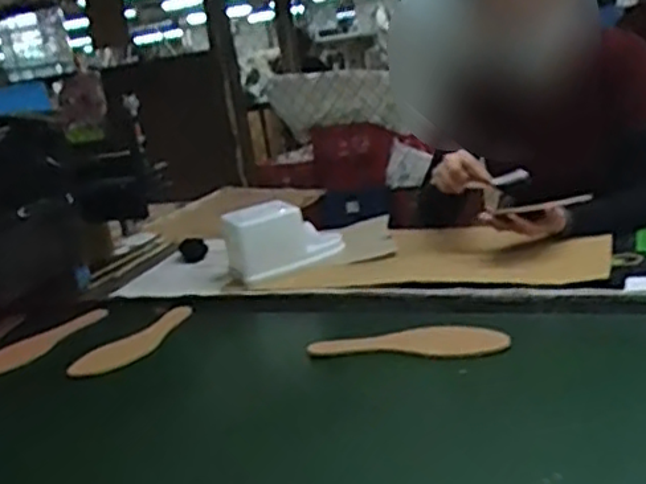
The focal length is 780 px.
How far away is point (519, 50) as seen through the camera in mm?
1233

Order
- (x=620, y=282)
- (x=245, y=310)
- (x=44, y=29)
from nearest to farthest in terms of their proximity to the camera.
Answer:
1. (x=620, y=282)
2. (x=245, y=310)
3. (x=44, y=29)

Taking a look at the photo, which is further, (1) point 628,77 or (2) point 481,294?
(1) point 628,77

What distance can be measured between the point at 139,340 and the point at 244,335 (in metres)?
0.16

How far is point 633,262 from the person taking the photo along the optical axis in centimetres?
108.9

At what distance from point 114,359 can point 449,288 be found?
0.48 metres

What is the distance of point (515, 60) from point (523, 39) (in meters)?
0.04

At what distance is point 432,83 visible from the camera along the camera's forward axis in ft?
4.10

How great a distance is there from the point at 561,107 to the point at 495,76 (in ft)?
0.38

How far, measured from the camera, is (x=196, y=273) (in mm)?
1427

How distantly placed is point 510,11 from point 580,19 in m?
0.11

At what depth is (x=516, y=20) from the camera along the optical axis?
1.20 m

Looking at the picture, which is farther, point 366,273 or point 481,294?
point 366,273

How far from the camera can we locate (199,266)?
1.43 metres

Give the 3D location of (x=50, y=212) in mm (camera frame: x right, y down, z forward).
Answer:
(-440, -48, 1238)

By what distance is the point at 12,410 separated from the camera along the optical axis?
100.4 centimetres

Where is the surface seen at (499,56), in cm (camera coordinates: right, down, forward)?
(27.7, -29.2, 123.9)

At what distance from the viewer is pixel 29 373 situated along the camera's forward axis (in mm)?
1054

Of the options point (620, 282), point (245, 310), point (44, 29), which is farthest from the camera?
point (44, 29)

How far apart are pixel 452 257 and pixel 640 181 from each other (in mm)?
319

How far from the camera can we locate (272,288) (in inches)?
47.97

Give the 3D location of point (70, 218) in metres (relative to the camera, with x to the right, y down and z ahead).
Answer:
(-0.419, -0.038, 1.275)
